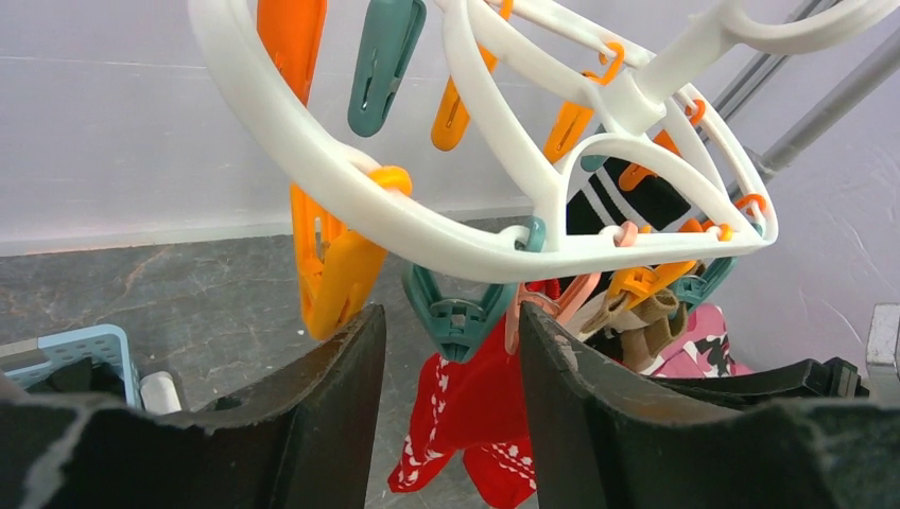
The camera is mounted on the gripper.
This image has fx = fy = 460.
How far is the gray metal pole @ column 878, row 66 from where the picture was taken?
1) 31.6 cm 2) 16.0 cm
1)
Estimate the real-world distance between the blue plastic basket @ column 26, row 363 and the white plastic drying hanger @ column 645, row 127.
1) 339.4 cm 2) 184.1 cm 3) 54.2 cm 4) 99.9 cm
3)
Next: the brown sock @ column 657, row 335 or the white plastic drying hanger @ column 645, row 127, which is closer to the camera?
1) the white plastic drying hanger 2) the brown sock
1)
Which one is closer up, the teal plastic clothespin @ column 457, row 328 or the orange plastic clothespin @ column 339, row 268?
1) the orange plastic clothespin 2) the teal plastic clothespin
1)
